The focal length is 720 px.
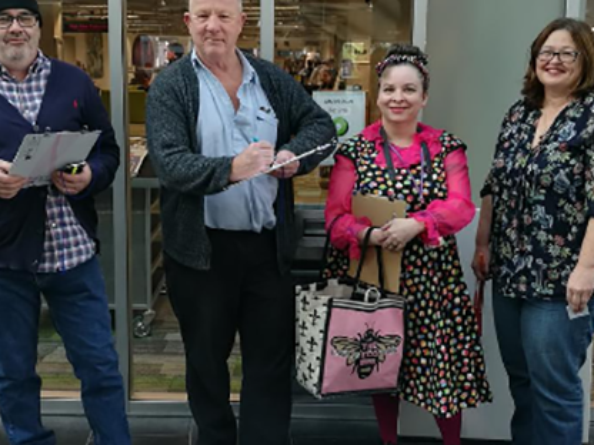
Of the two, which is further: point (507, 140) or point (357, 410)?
point (357, 410)

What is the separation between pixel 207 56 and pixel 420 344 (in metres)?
1.25

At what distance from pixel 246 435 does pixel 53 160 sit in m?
1.22

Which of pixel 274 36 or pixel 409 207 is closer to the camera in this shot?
pixel 409 207

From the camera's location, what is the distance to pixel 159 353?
3.93 meters

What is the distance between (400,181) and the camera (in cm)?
249

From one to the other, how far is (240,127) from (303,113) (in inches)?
9.6

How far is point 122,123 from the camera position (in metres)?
3.18

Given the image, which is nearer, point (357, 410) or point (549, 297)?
point (549, 297)

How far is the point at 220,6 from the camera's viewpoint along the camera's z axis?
7.52ft

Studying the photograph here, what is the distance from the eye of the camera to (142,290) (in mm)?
4103

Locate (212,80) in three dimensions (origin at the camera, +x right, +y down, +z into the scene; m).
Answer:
(-0.28, -0.47, 2.38)

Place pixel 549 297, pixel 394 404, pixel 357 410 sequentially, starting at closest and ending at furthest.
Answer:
pixel 549 297
pixel 394 404
pixel 357 410

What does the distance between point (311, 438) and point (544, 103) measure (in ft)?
5.72

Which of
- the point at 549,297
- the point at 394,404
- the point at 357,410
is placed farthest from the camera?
the point at 357,410

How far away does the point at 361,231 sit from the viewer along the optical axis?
8.02ft

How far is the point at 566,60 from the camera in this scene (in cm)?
222

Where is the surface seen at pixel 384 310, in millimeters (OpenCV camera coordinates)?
(295, 295, 2422)

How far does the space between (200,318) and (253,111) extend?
74cm

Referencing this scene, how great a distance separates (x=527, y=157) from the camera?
2.27m

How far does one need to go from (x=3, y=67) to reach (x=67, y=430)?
1685 mm

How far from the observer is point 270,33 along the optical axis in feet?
10.4

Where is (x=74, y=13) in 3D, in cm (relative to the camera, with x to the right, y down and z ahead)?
(-119, -112, 383)
